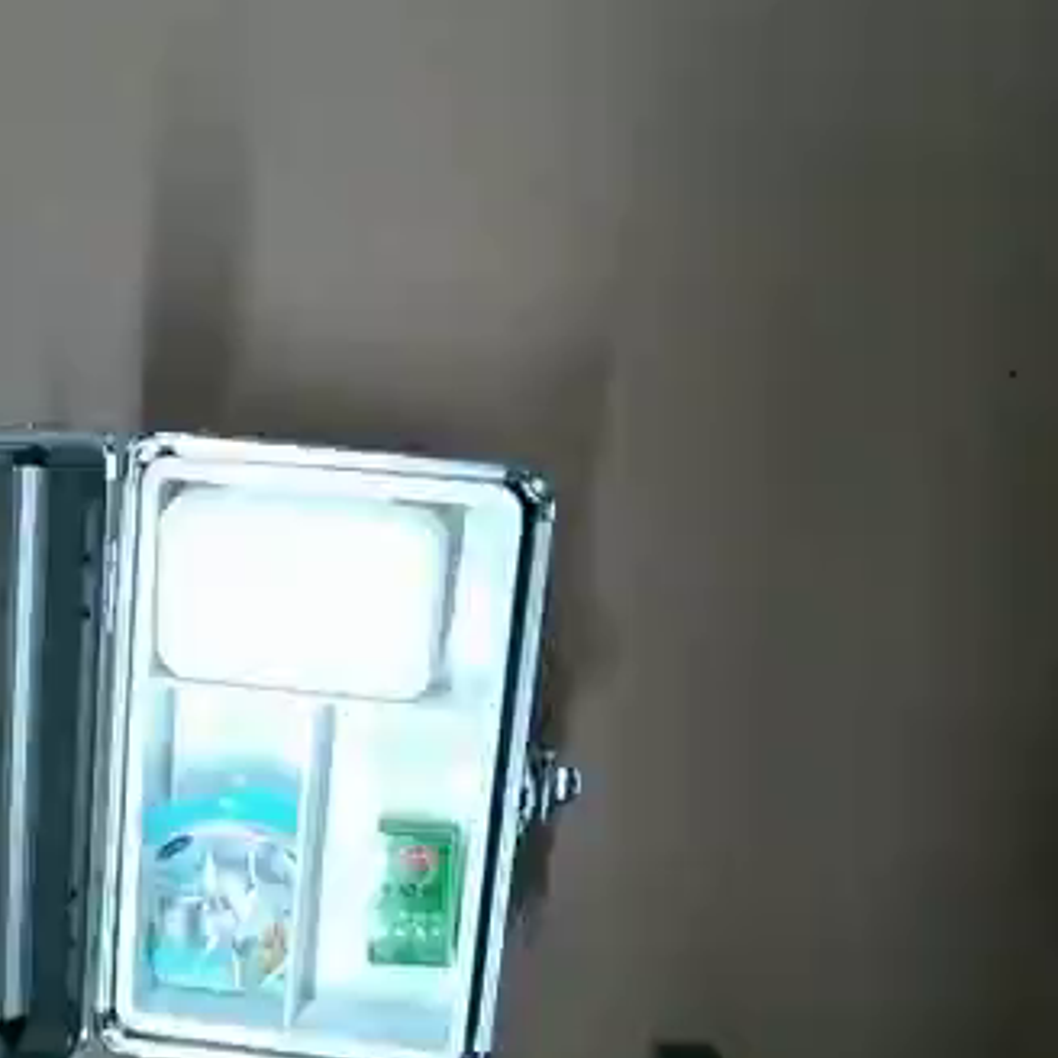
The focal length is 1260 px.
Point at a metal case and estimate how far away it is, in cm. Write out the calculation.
Position in the image: (137, 749)
Edge pixels: (145, 1056), (163, 437)
Apparent size = √((163 - 145)² + (1056 - 437)²) = 619 px
Real size ≈ 25.2 cm
Distance = focal length · real size / apparent size = 1260 · 25.2 / 619 = 51.3 cm
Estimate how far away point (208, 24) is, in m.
0.55
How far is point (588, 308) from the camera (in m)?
0.56
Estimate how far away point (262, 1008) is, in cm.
52.2
